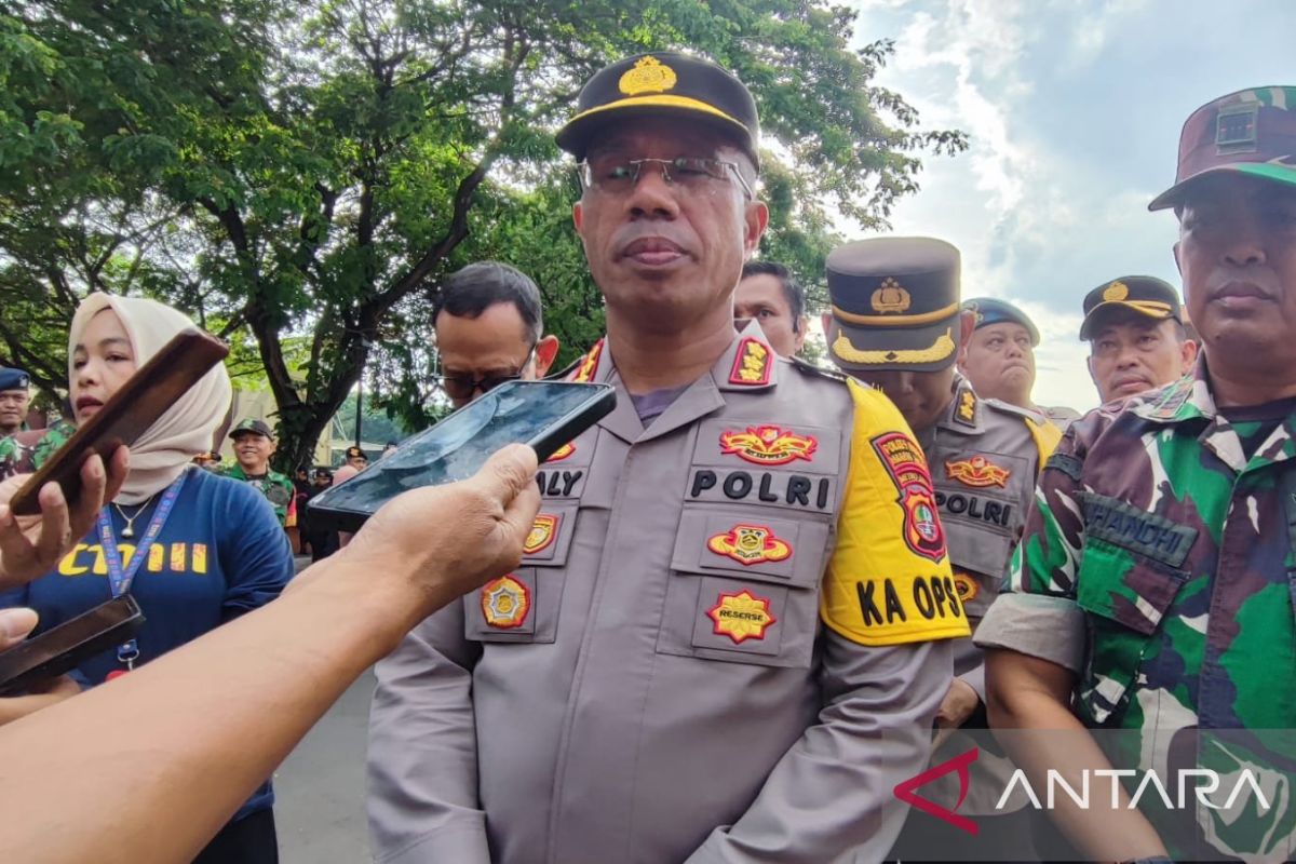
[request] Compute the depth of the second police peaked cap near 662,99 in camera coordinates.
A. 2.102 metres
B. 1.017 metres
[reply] B
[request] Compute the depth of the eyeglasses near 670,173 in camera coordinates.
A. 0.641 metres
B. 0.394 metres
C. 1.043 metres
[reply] C
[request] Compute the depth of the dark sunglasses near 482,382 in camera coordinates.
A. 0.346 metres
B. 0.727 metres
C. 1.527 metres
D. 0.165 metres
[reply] C
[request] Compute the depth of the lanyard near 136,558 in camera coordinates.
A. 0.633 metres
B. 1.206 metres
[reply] B
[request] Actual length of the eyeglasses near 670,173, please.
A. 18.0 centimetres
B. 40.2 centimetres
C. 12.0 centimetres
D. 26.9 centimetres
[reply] A
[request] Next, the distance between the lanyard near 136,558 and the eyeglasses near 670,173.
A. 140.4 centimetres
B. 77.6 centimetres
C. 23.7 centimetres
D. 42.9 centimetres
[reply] B
